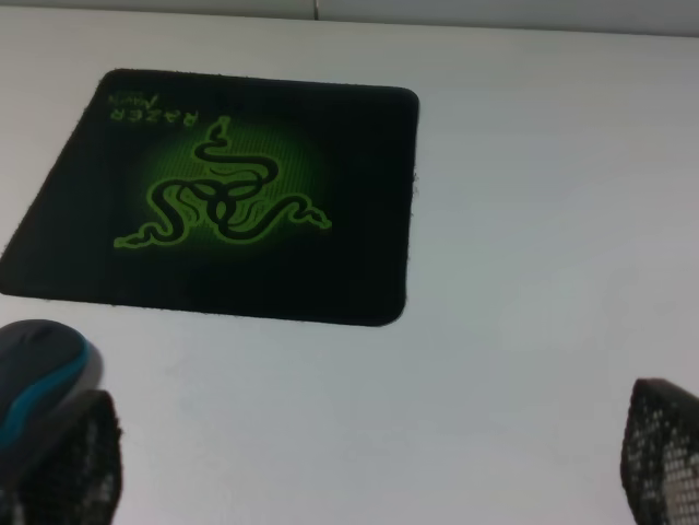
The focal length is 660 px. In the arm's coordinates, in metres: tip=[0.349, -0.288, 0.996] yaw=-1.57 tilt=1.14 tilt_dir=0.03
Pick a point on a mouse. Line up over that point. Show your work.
Mouse: at (38, 366)
Where the gripper would land: below the picture
Offset right in the picture ~ -0.181 m
Offset up in the picture ~ 0.156 m
Picture right, in the arm's axes = (cos(yaw), sin(yaw)) = (cos(-1.57), sin(-1.57)) = (0.001, -1.000)
Picture up, in the arm's axes = (-sin(yaw), cos(yaw)) = (1.000, 0.001)
Move = offset right * picture right + offset up * picture up = -0.181 * (0.001, -1.000) + 0.156 * (1.000, 0.001) = (0.156, 0.181) m
New position = tip + move = (0.349, -0.288) + (0.156, 0.181) = (0.505, -0.107) m
Distance to move = sqrt(0.156**2 + 0.181**2) = 0.239 m
Lined up before the move (within 0.02 m)? 0.239 >= 0.02, so no
